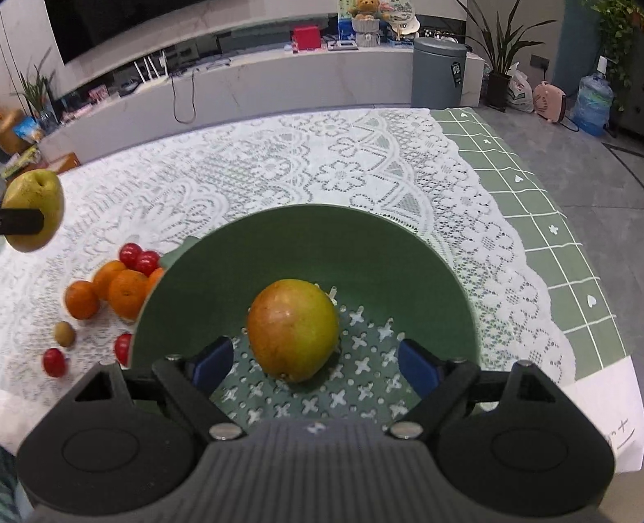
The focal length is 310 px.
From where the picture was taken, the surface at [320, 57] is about 49 inches away.
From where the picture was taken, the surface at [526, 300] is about 9 inches away.
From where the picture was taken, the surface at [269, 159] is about 16 inches away.
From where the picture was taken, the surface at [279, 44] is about 55 inches away.
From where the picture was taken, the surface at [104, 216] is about 15 inches away.
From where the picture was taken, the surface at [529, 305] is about 9 inches away.
